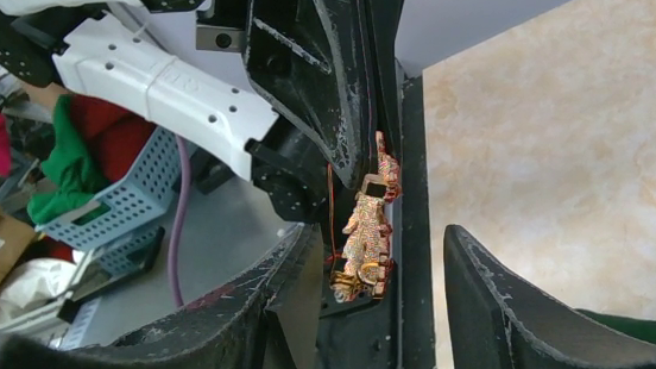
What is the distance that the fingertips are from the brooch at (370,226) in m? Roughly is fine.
The brooch at (370,226) sits 0.02 meters from the gripper's fingertips.
